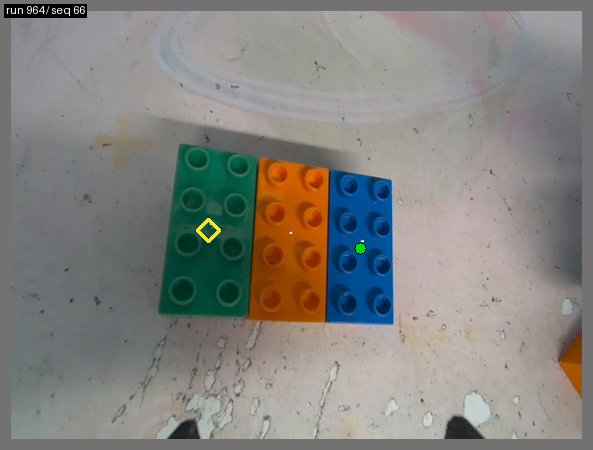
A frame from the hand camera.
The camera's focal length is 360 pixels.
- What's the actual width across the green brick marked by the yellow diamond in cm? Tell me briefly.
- 3.2 centimetres, roughly.
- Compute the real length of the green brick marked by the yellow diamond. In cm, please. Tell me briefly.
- It's about 6.2 centimetres long.
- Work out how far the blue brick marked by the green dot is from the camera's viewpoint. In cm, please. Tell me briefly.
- I'd say 15.9 centimetres.
